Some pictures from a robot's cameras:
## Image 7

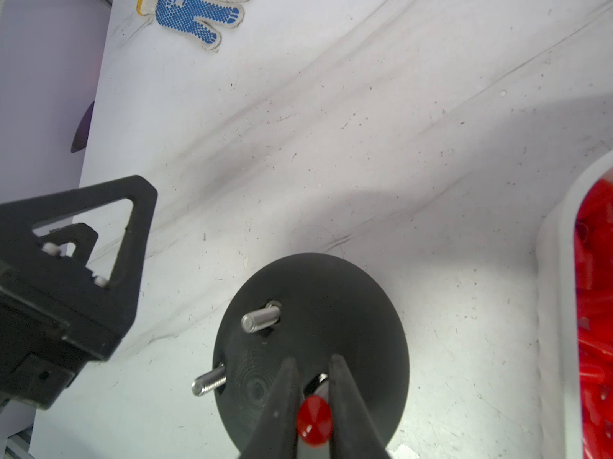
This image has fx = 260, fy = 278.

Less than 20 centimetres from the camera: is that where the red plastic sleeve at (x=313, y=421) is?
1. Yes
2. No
1.
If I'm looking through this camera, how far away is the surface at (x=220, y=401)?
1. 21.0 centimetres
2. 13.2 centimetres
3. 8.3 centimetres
2.
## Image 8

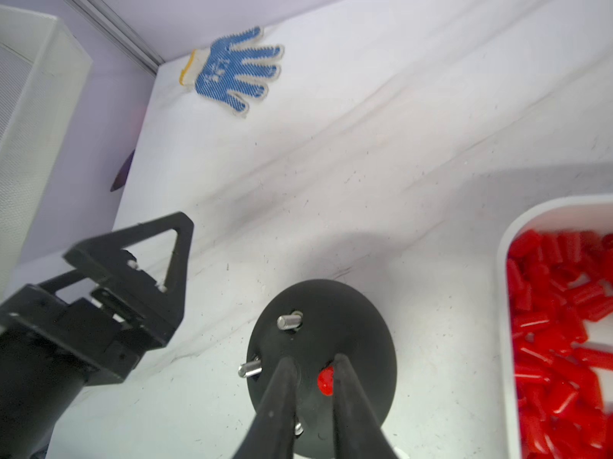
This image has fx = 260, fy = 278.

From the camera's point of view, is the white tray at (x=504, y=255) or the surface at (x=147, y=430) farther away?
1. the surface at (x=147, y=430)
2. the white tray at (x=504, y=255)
1.
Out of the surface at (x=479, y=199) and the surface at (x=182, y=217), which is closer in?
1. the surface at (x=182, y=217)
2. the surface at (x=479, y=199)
1.
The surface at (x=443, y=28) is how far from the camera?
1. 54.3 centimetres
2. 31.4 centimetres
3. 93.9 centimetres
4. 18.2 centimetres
2.
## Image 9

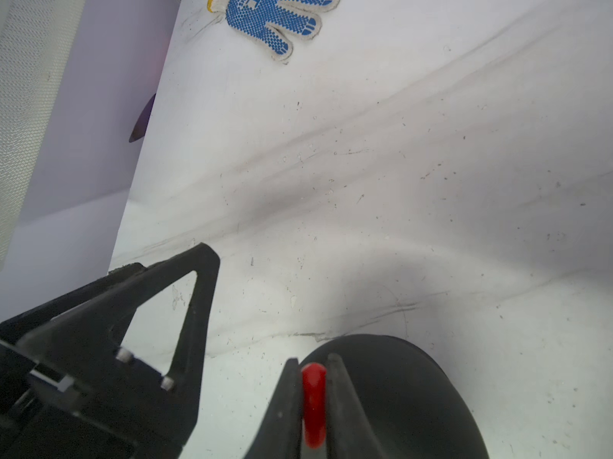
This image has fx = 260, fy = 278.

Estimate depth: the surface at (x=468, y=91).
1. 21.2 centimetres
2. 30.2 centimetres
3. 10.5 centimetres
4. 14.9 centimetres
1.
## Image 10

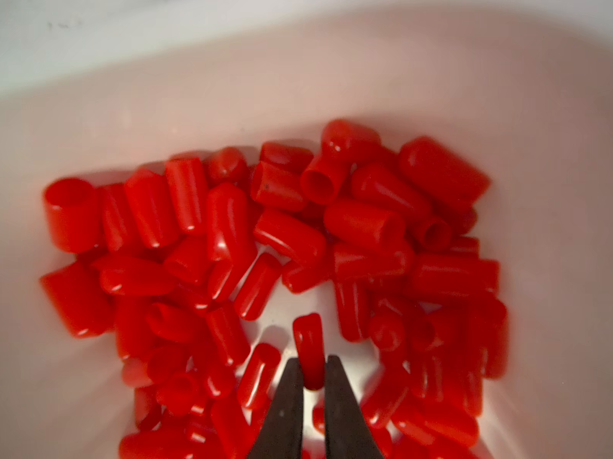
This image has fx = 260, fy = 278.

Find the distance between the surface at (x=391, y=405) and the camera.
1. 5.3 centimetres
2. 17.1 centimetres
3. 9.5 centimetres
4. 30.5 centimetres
3.
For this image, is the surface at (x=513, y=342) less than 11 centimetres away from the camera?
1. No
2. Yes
2.
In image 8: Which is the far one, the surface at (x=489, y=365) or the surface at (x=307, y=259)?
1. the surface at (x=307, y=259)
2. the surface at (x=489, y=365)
1.
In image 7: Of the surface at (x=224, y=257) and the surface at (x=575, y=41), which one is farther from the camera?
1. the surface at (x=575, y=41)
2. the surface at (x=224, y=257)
2.
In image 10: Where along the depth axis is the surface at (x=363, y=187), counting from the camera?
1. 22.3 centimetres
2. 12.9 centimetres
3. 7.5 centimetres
3.
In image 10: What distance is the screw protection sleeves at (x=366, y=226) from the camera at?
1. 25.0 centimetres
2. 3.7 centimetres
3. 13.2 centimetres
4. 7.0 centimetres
4.
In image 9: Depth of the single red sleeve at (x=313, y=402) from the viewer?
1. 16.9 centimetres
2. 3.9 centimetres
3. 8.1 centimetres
3.
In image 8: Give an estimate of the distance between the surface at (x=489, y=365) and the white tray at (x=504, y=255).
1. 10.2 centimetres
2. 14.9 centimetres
1.
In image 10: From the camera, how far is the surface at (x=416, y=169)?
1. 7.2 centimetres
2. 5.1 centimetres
1.
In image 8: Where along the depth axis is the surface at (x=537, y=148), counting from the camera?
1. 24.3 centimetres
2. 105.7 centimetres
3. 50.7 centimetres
1.
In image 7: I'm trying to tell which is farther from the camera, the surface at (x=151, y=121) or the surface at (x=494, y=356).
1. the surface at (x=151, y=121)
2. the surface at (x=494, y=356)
1.
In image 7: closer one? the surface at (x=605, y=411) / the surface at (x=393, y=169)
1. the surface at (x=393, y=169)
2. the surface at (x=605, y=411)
2.
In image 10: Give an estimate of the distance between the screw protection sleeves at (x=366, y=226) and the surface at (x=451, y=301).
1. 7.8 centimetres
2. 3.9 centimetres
2.
